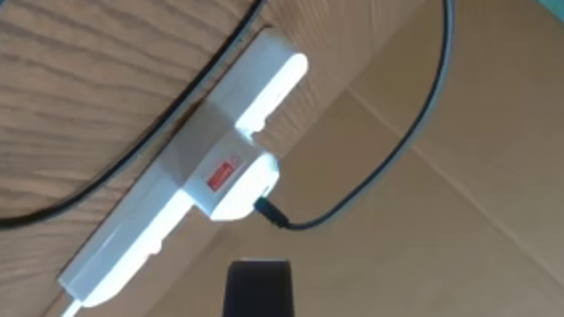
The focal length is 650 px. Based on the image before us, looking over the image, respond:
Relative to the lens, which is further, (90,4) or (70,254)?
(70,254)

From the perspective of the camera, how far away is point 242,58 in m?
0.379

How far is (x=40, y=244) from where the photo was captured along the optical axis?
334 mm

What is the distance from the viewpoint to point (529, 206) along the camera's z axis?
74.2 cm

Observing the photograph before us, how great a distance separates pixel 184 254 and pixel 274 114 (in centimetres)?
22.4

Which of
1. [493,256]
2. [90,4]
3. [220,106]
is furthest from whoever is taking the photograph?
[493,256]

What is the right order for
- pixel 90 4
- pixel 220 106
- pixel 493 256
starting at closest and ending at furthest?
pixel 90 4, pixel 220 106, pixel 493 256

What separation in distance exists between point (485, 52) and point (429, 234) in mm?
216

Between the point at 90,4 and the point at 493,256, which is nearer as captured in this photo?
the point at 90,4

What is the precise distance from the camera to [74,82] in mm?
247

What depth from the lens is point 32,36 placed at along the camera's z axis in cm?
20.6

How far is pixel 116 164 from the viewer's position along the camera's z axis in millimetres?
341

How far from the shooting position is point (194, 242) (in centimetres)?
70.0

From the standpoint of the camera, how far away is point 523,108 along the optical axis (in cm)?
75.1

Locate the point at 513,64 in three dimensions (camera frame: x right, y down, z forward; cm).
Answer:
(26.2, -10.4, 75.6)

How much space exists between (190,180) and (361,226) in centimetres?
42.7

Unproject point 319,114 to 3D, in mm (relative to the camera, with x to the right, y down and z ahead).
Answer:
(43, -48, 756)

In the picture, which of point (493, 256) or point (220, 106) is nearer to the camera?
point (220, 106)

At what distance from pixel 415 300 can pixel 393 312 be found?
29 millimetres

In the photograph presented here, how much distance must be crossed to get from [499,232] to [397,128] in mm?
167

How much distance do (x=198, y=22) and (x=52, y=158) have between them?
0.089m

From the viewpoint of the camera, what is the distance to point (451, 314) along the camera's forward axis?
74.8cm

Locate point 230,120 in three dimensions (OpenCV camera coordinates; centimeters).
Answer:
(-3.0, -2.1, 38.1)
